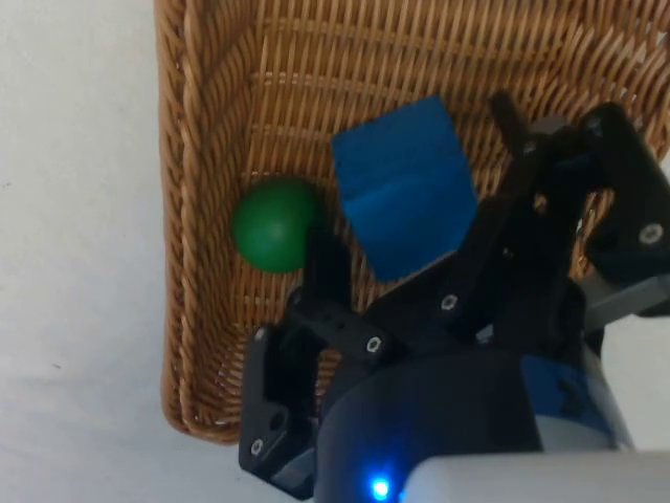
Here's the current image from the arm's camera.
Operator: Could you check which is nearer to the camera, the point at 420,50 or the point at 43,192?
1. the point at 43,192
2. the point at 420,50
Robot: 2. the point at 420,50
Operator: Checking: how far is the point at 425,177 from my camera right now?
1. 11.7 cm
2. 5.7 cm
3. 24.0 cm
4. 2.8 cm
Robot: 3. 24.0 cm
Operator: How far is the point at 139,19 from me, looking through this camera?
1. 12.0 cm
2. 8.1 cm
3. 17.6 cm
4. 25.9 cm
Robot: 4. 25.9 cm
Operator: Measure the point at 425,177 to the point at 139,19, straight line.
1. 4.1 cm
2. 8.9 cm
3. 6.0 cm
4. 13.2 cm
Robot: 4. 13.2 cm
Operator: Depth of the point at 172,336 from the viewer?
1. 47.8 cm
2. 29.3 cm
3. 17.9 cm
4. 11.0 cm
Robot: 2. 29.3 cm
